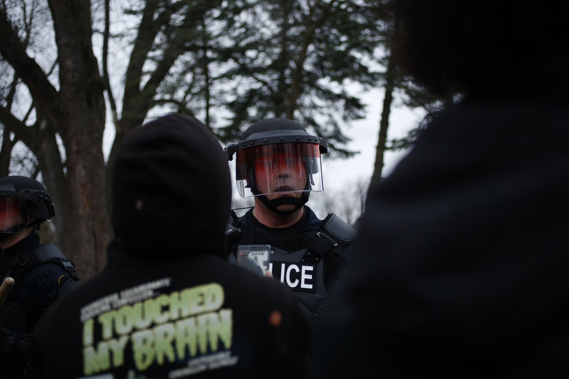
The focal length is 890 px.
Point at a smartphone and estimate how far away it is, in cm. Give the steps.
Pixel: (254, 258)
Edge pixels: (237, 249), (268, 264)
Apparent size = sqrt((268 - 237)**2 + (264 - 249)**2) = 34 px
Real size ~ 9.1 cm
Depth = focal length * real size / apparent size = 890 * 9.1 / 34 = 238.2 cm
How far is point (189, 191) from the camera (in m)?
1.86
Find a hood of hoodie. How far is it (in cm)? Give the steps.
Pixel: (170, 190)
Edge pixels: (166, 256), (174, 115)
Apparent size = sqrt((174 - 166)**2 + (256 - 115)**2) = 141 px
Real size ~ 29.7 cm
Depth = focal length * real size / apparent size = 890 * 29.7 / 141 = 187.5 cm
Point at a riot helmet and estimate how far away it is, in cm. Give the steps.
Pixel: (278, 162)
Edge pixels: (228, 144), (322, 181)
Apparent size = sqrt((322 - 228)**2 + (181 - 144)**2) = 101 px
Real size ~ 36.0 cm
Depth = focal length * real size / apparent size = 890 * 36.0 / 101 = 317.2 cm
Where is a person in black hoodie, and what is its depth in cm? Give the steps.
Pixel: (173, 278)
Edge pixels: (166, 116), (177, 376)
Apparent size = sqrt((177 - 166)**2 + (376 - 116)**2) = 260 px
Real size ~ 53.8 cm
Depth = focal length * real size / apparent size = 890 * 53.8 / 260 = 184.2 cm
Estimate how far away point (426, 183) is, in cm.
149.1
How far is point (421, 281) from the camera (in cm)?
146.2
